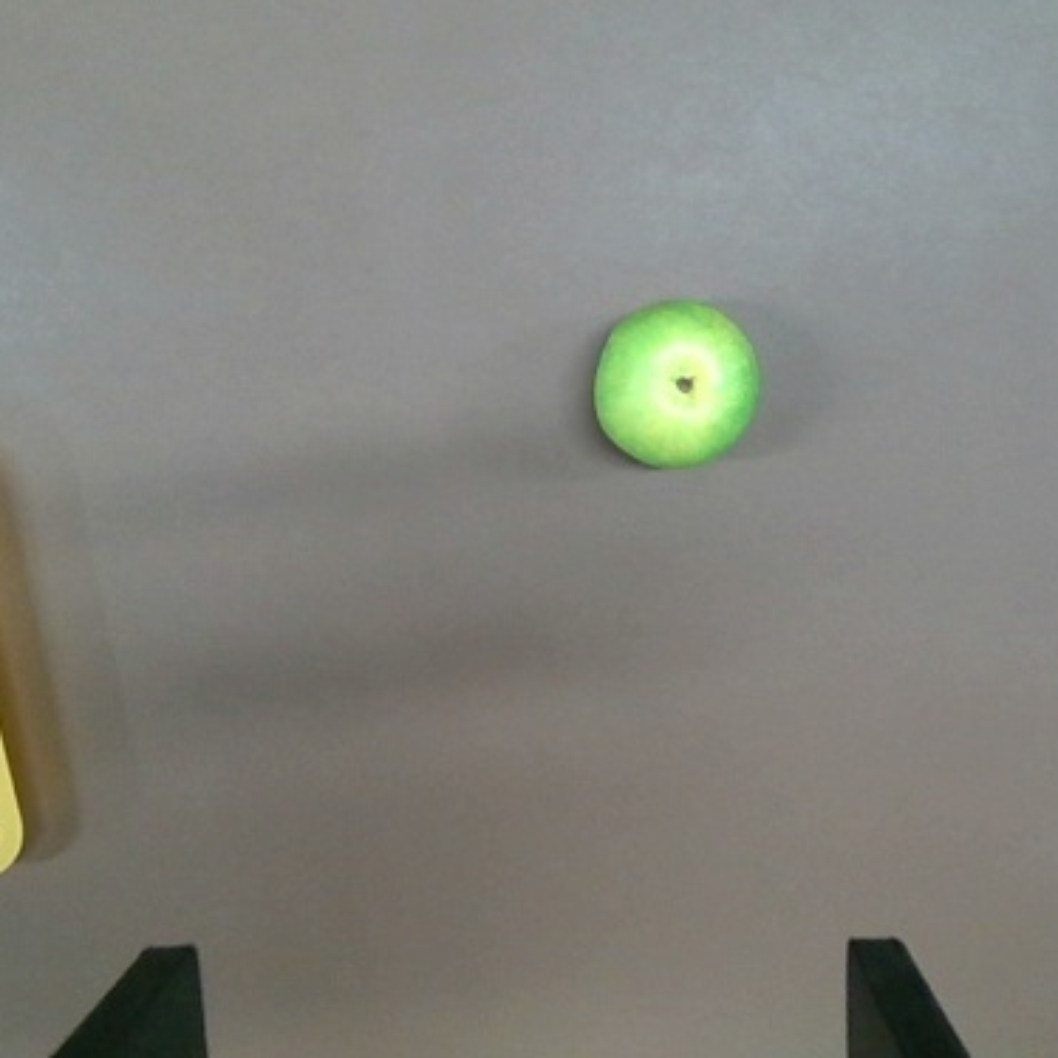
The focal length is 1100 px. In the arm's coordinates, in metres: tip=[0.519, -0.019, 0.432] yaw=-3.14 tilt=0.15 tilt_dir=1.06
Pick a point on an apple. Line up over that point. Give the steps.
Apple: at (674, 388)
Spot straight below the gripper: (627, 480)
Gap right in the image ~ 0.024 m
Gap up in the image ~ 0.054 m
Image right, in the arm's axes = (cos(yaw), sin(yaw)) = (cos(-3.14), sin(-3.14)) = (-1.000, -0.002)
Image up, in the arm's axes = (-sin(yaw), cos(yaw)) = (0.002, -1.000)
Move = gap right * image right + gap up * image up = 0.024 * (-1.000, -0.002) + 0.054 * (0.002, -1.000) = (-0.024, -0.054) m
New position = tip + move = (0.519, -0.019) + (-0.024, -0.054) = (0.495, -0.073) m
Distance to move = sqrt((-0.024)**2 + (-0.054)**2) = 0.059 m
Already lined up (within 0.02 m)? 0.059 >= 0.02, so no
